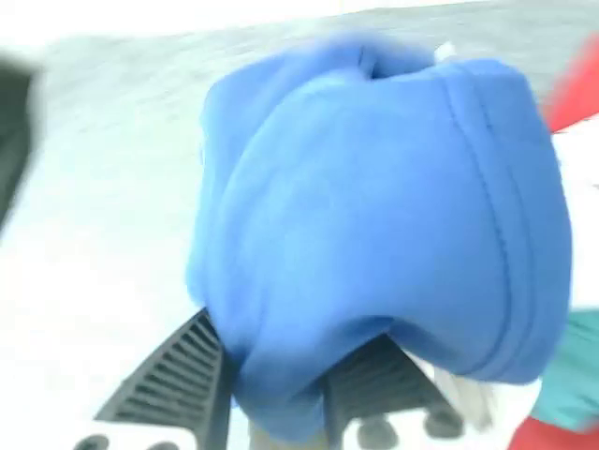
**Find the distance between the point at <312, 203> and the camera. Round it.**
around 9 cm

**Find the distance between the bunched bright blue cotton shirt at <374, 215> and the camera. Round it.**
around 8 cm

**Find the distance between the point at <336, 336> and the camera. Round it.**
around 9 cm

**Find the distance between the point at <324, 322> and the camera. Round it.**
around 9 cm

